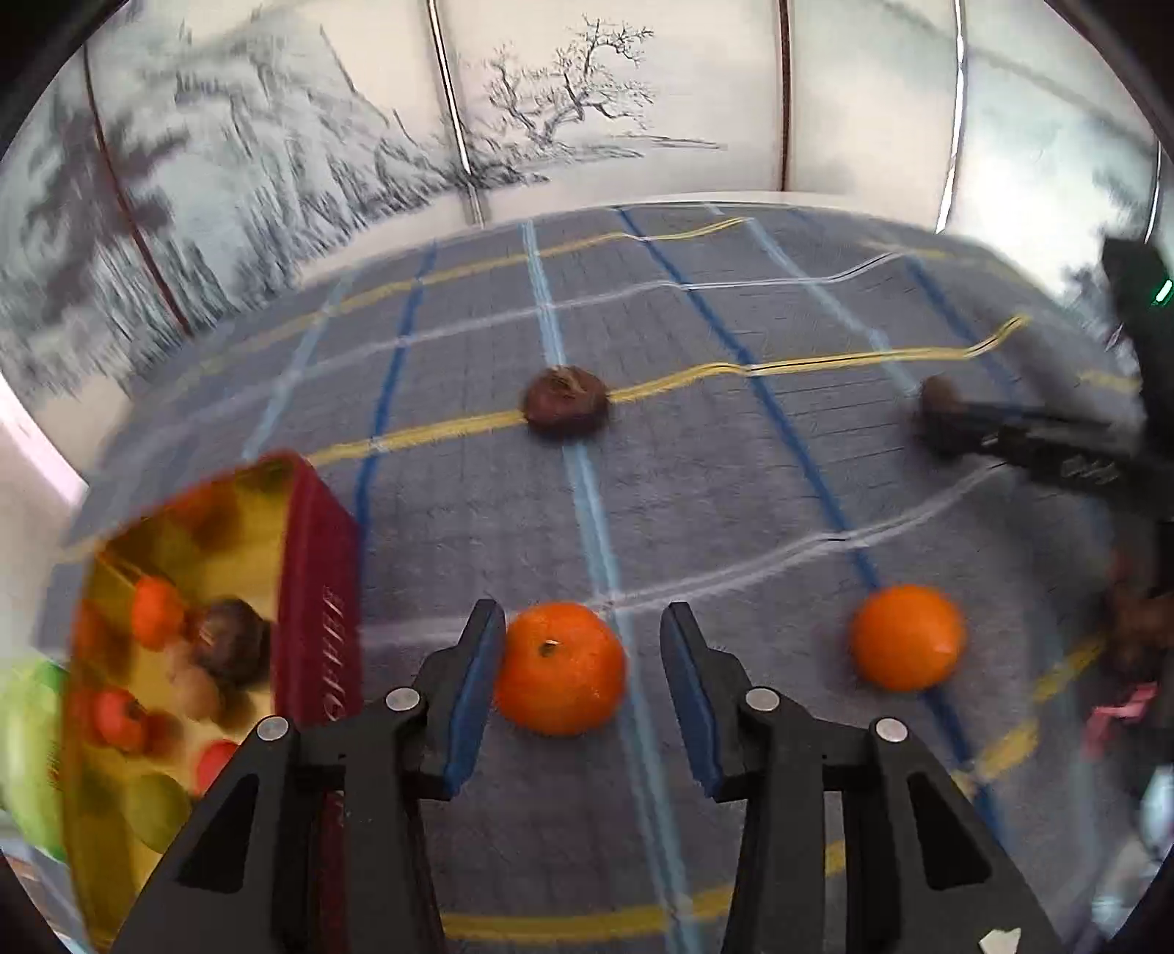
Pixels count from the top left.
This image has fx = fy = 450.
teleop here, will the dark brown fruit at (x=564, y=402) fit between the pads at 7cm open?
yes
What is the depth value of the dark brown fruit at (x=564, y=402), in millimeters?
193mm
